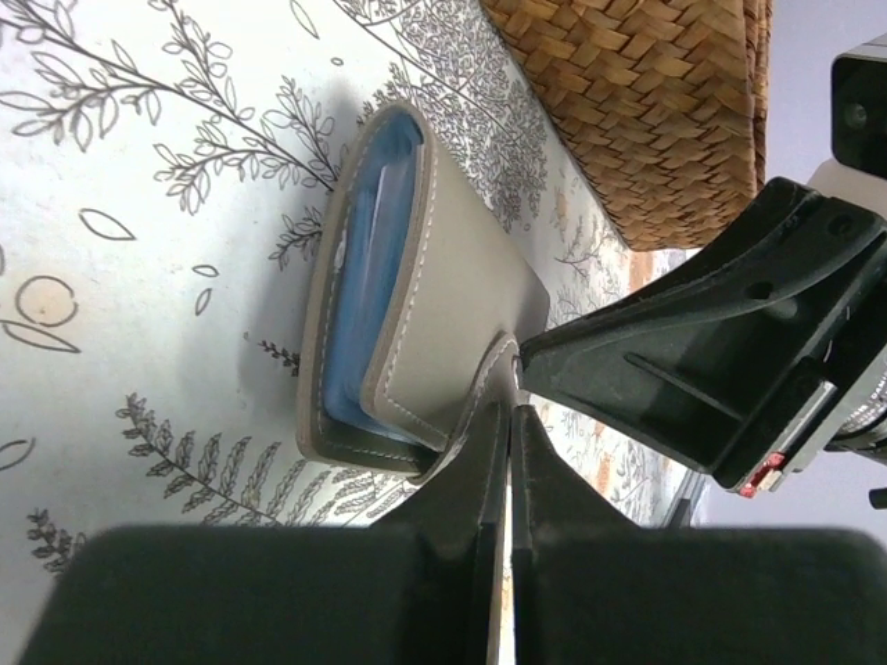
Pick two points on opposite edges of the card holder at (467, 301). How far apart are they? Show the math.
True size: about 7.2 cm
Edges: (394, 471), (456, 164)
Apparent size = sqrt((456 - 394)^2 + (471 - 164)^2) = 313 px
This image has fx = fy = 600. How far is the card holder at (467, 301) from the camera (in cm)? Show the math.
Depth = focal length * true size / apparent size = 600 * 7.2 / 313 = 13.8 cm
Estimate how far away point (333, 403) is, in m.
0.118
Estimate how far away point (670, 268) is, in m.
0.523
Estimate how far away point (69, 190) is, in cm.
8.4
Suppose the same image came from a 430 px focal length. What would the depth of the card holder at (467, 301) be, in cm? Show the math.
Depth = focal length * true size / apparent size = 430 * 7.2 / 313 = 9.9 cm
